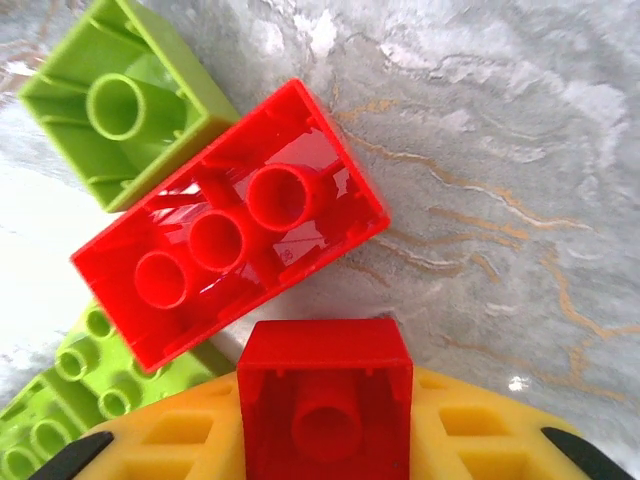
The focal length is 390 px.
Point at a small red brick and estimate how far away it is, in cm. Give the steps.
Location: (325, 406)
Opposite edges: (240, 399), (410, 399)
Size in pixels = 410 - 240 = 170 px
Physical size ≈ 3.0 cm
Distance = focal length · physical size / size in pixels = 390 · 3.0 / 170 = 6.9 cm
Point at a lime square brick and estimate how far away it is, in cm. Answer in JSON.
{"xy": [125, 100], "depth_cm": 8.4}
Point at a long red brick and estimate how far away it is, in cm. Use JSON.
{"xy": [230, 224], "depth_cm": 8.4}
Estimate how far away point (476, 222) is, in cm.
9.0
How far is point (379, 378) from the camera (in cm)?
7.4
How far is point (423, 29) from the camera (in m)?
0.085
